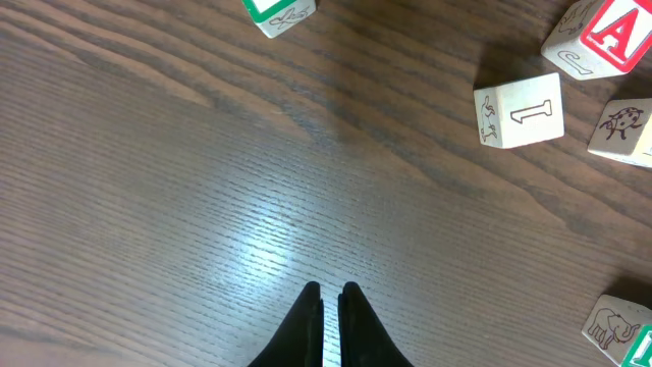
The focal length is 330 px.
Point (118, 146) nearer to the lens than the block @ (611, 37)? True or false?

False

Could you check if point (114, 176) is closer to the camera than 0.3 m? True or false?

True

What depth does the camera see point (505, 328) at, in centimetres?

21.2 cm from the camera.

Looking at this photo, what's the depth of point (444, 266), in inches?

Roughly 8.1 in from the viewpoint.

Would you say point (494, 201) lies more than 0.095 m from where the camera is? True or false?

True

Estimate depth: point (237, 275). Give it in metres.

That's 0.210 m.

